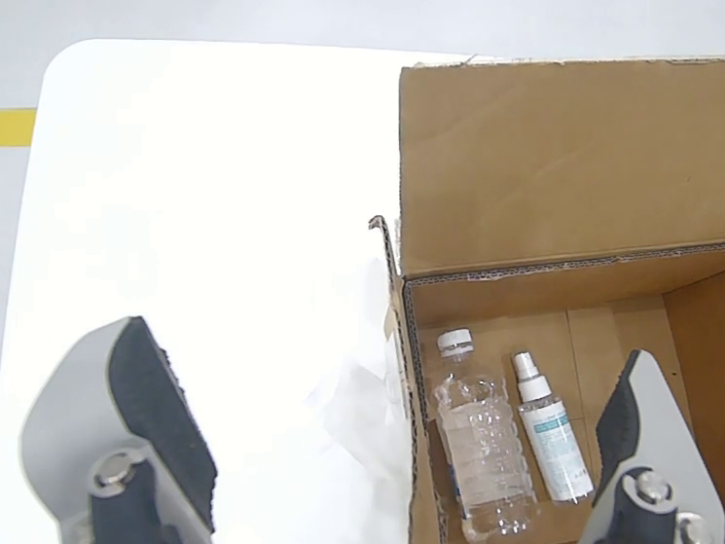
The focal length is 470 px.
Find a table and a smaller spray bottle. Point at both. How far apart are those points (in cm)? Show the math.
Table: at (178, 200), depth ≈ 45.2 cm
Smaller spray bottle: at (549, 437), depth ≈ 41.2 cm
Offset across the image ≈ 41.4 cm
Depth offset = 45.2 − 41.2 = 4.0 cm
Distance = √(offset across the image² + depth offset²) = √(41.4² + 4.0²) = 41.6 cm
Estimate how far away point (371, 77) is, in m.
0.491
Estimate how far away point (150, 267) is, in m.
0.439
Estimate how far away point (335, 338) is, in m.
0.446
